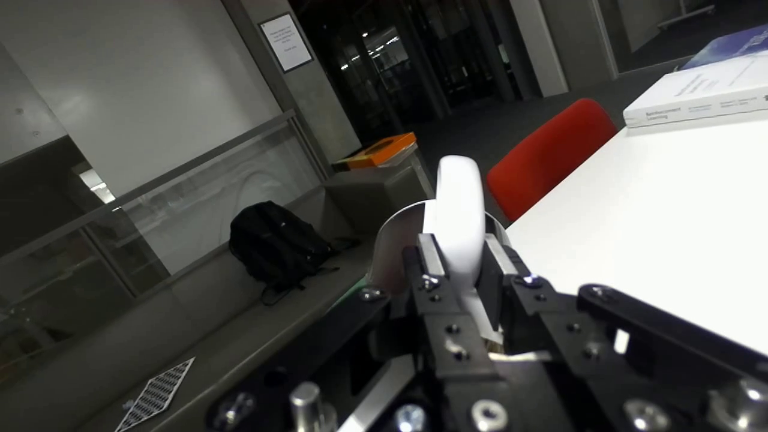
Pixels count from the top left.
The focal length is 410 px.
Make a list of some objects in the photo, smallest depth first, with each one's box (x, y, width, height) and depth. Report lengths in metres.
white book: [623, 52, 145, 76]; 0.685 m
blue book: [679, 25, 89, 45]; 0.829 m
red chair: [487, 99, 130, 122]; 0.950 m
checkered calibration board: [115, 358, 80, 74]; 1.482 m
grey sofa: [0, 167, 427, 265]; 1.840 m
black backpack: [229, 201, 109, 104]; 1.840 m
orange book: [333, 133, 83, 39]; 2.268 m
framed paper sign: [259, 13, 54, 60]; 2.475 m

